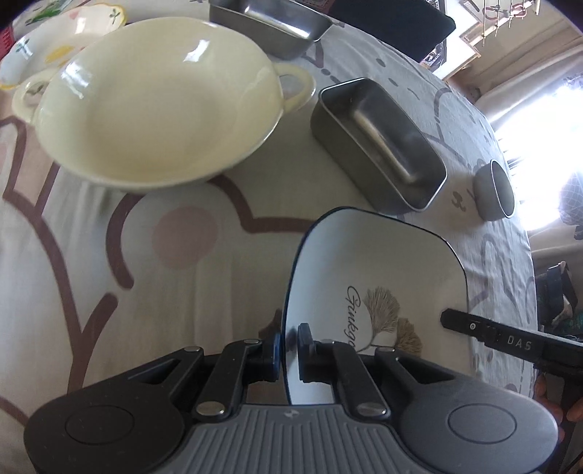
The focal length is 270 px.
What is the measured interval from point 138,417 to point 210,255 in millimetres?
139

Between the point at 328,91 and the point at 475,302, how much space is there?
0.31 m

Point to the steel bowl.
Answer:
(497, 191)

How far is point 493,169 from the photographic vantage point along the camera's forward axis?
343mm

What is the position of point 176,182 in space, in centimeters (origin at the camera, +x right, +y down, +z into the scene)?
(-6.1, -4.5, 13.2)

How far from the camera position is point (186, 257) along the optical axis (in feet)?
0.57

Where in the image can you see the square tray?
[379, 146]

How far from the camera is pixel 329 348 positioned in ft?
0.33

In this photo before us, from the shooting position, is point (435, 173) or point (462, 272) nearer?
point (462, 272)

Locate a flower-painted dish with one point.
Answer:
(62, 40)

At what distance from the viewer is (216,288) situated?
0.587 feet

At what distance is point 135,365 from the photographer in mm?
147

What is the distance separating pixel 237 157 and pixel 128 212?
0.288 feet

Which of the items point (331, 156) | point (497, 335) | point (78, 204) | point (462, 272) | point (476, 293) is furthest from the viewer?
point (476, 293)

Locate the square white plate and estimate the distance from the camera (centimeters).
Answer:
(379, 277), 20.1 centimeters

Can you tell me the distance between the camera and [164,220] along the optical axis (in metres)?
0.17

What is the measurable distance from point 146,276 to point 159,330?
0.121ft

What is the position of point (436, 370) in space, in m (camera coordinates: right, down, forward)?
(0.048, 0.034, 0.075)

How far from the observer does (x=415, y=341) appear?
20.5 cm

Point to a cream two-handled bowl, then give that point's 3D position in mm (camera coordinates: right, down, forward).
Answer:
[157,98], at (-117, -147, 185)

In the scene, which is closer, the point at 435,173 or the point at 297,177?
the point at 297,177

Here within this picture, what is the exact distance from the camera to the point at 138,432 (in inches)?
1.83
